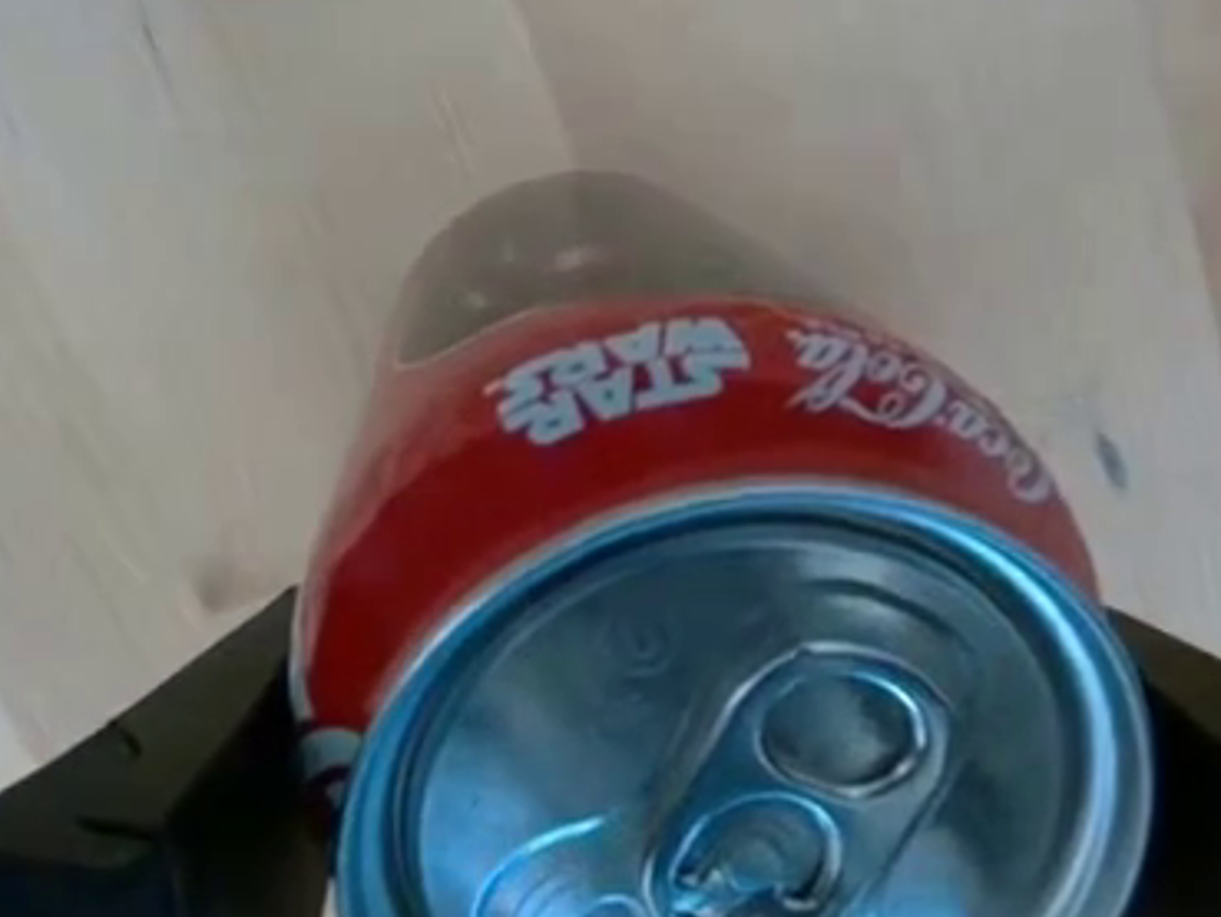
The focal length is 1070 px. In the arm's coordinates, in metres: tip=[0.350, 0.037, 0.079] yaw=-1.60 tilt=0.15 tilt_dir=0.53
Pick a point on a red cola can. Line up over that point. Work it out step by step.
Red cola can: at (719, 690)
Going straight down, the gripper lands at: (681, 636)
Error right in the picture ≈ 0.002 m
Error up in the picture ≈ 0.008 m (measured parallel to the ground, though from here the point appears below the landing spot)
Picture right, in the arm's axes = (cos(yaw), sin(yaw)) = (cos(-1.60), sin(-1.60)) = (-0.029, -1.000)
Picture up, in the arm's axes = (-sin(yaw), cos(yaw)) = (1.000, -0.029)
Move = error right × picture right + error up × picture up = 0.002 × (-0.029, -1.000) + 0.008 × (1.000, -0.029) = (0.008, -0.002) m
Target = tip + move = (0.350, 0.037) + (0.008, -0.002) = (0.358, 0.035) m
Length of the move = √(0.008² + (-0.002)²) = 0.008 m
Lined up already (within 0.02 m)? 0.008 < 0.02, so yes
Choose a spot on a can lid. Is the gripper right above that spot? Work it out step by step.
Can lid: at (749, 802)
Going straight down, the gripper lands at: (681, 636)
Error right in the picture ≈ 0.005 m
Error up in the picture ≈ 0.000 m
Picture right, in the arm's axes = (cos(yaw), sin(yaw)) = (cos(-1.60), sin(-1.60)) = (-0.029, -1.000)
Picture up, in the arm's axes = (-sin(yaw), cos(yaw)) = (1.000, -0.029)
Move = error right × picture right + error up × picture up = 0.005 × (-0.029, -1.000) + 0.000 × (1.000, -0.029) = (0.000, -0.005) m
Target = tip + move = (0.350, 0.037) + (0.000, -0.005) = (0.350, 0.032) m
Length of the move = √(0.000² + (-0.005)²) = 0.005 m
Lined up (within 0.02 m)? 0.005 < 0.02, so yes
